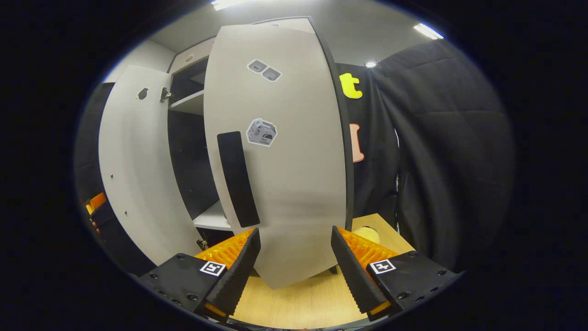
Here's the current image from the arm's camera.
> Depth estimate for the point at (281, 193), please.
10.8 in
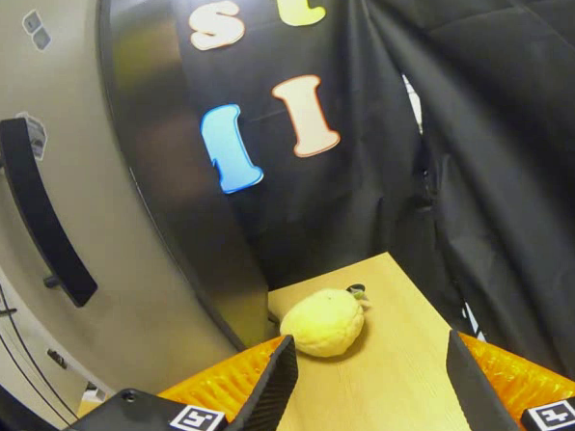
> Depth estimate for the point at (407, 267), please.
42.3 in
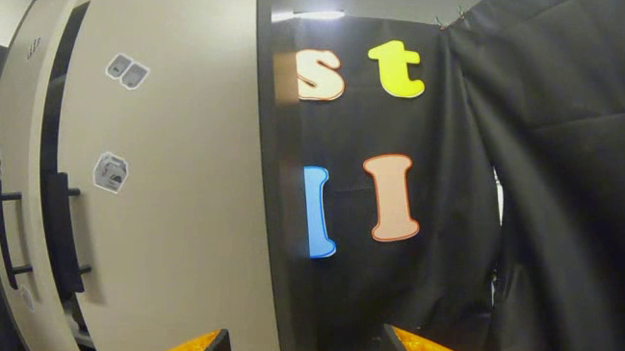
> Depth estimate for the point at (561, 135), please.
22.5 in
